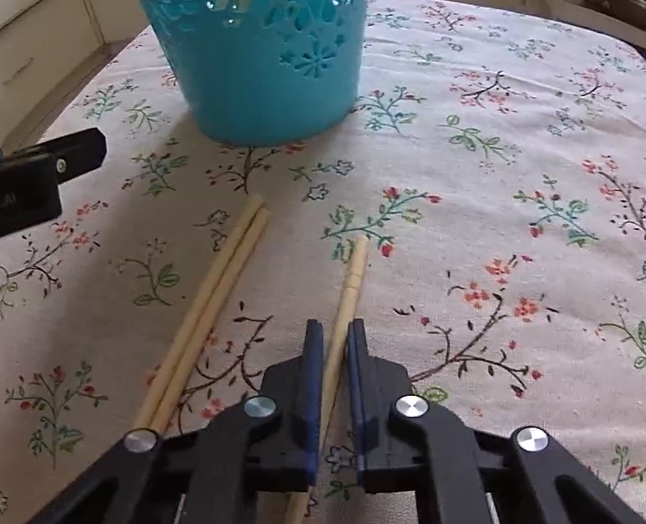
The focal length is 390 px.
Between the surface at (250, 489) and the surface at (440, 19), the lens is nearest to the surface at (250, 489).
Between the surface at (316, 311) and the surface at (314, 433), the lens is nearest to the surface at (314, 433).
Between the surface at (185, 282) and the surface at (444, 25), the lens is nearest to the surface at (185, 282).
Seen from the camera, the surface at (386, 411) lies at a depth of 8.5 centimetres.
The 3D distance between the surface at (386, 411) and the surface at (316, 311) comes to 5.8 centimetres.
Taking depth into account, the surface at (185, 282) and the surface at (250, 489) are 10.0 centimetres apart.
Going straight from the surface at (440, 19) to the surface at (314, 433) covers 31.8 centimetres.
